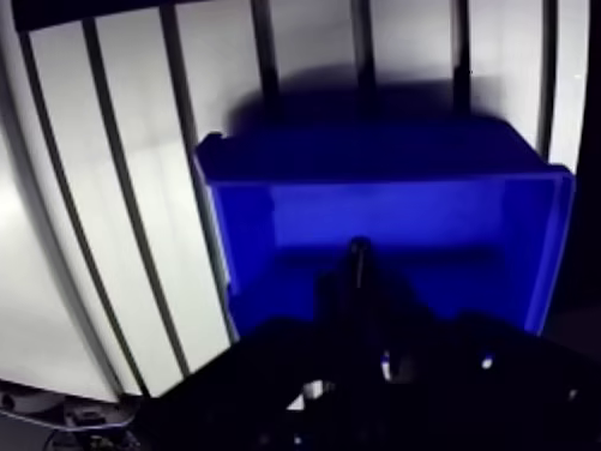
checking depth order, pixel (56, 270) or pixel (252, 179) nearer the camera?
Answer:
Looking at pixel (56, 270) and pixel (252, 179), the camera sits closer to pixel (252, 179).
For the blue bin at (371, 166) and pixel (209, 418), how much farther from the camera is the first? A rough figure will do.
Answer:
The additional distance from the camera to the blue bin at (371, 166), beyond pixel (209, 418), is 0.09 m.
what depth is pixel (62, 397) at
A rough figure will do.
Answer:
From the viewpoint of this photo, pixel (62, 397) is 0.40 m away.
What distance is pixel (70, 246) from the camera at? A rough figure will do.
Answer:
The range from the camera to pixel (70, 246) is 0.31 m.
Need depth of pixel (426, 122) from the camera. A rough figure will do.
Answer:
Seen from the camera, pixel (426, 122) lies at a depth of 0.23 m.
